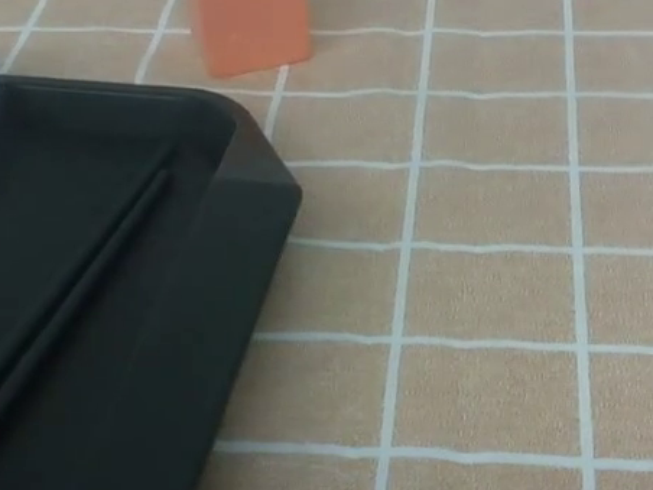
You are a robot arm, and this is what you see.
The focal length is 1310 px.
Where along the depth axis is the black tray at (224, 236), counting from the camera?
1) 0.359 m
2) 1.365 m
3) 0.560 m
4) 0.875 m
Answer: 1
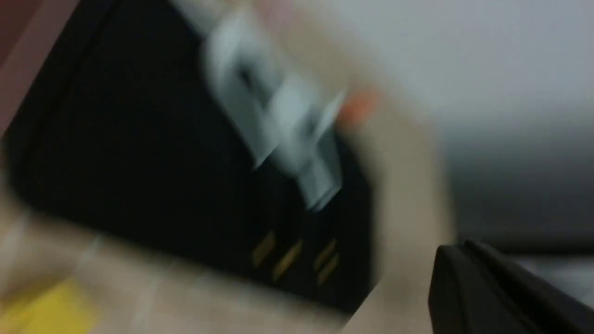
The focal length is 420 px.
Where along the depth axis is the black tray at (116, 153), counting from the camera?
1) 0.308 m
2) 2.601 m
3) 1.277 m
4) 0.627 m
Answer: 1
